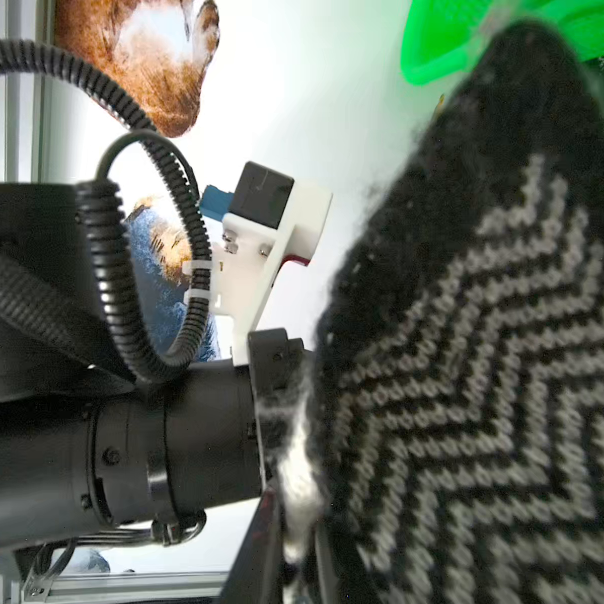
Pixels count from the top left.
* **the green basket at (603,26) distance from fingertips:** 11 in
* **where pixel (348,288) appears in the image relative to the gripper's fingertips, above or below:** above
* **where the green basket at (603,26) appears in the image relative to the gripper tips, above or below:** above
